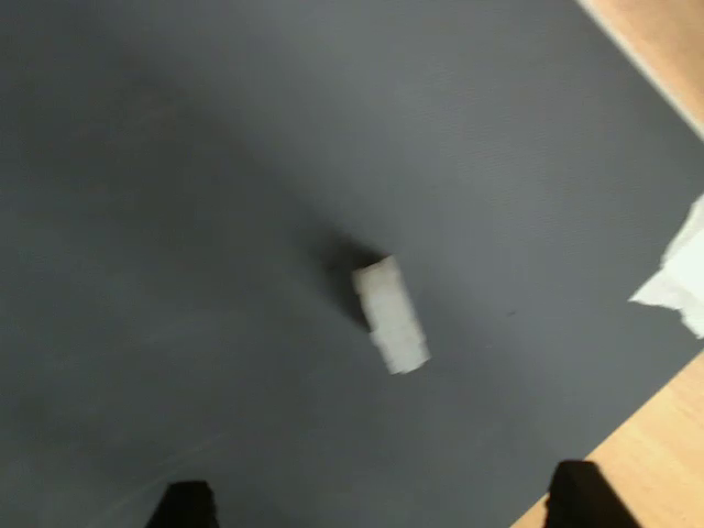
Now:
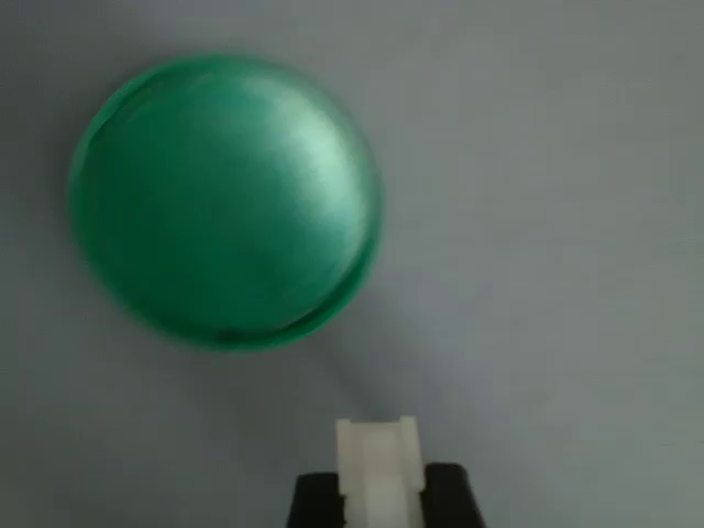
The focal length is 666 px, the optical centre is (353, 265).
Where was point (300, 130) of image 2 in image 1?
out of view
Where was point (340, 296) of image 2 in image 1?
out of view
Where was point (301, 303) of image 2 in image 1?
out of view
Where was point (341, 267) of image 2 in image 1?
out of view
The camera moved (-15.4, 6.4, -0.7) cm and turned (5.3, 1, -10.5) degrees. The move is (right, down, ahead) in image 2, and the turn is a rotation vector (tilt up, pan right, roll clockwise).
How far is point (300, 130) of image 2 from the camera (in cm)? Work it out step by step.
In image 1: out of view, so can't triangulate
Estimated depth ≈ 19.3 cm
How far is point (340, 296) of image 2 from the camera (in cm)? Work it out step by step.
In image 1: out of view, so can't triangulate
Estimated depth ≈ 20.5 cm
